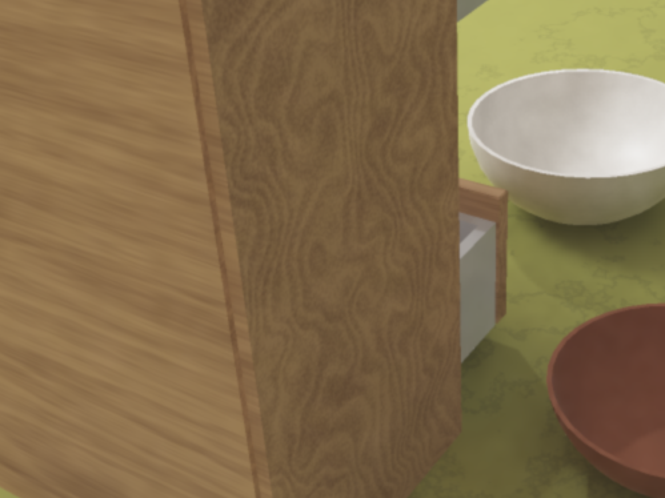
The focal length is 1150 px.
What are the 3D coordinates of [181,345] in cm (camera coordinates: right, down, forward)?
(-6.6, 4.2, 49.8)

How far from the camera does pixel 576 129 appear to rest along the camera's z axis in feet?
3.133

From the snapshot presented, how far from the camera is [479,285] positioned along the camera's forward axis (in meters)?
0.720

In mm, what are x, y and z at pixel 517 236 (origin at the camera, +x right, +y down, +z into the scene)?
(141, -10, 873)

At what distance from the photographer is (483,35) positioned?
1.193m

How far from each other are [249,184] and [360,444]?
19.4 cm

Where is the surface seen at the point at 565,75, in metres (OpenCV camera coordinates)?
(0.192, -0.143, 0.947)

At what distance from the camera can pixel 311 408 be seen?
0.533 meters

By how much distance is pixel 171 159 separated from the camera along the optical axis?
43.9 cm

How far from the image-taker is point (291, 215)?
475 mm

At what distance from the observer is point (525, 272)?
83.3 centimetres

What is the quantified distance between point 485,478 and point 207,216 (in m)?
0.296

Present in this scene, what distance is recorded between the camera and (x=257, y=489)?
0.526 metres

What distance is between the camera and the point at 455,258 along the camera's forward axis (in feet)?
2.041
